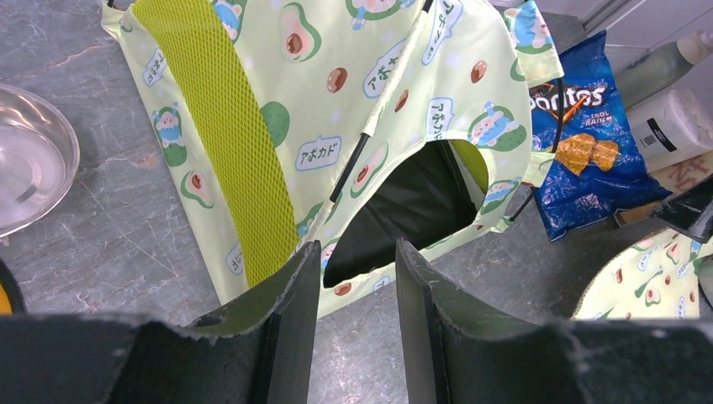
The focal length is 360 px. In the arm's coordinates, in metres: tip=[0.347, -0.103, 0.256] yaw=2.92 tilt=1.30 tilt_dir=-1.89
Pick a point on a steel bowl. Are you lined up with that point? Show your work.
Steel bowl: pixel (38, 138)
Going straight down, the gripper lands at: (276, 311)
Error right in the picture ≈ -0.232 m
Error up in the picture ≈ 0.142 m
Picture right, in the arm's axes = (cos(yaw), sin(yaw)) = (cos(2.92), sin(2.92)) = (-0.976, 0.220)
Picture up, in the arm's axes = (-sin(yaw), cos(yaw)) = (-0.220, -0.976)
Move = error right × picture right + error up × picture up = -0.232 × (-0.976, 0.220) + 0.142 × (-0.220, -0.976) = (0.195, -0.190) m
Goal = tip + move = (0.347, -0.103) + (0.195, -0.190) = (0.542, -0.293) m
Length of the move = √(0.195² + (-0.190)²) = 0.272 m
Lined up (within 0.02 m)? 0.272 ≥ 0.02, so no
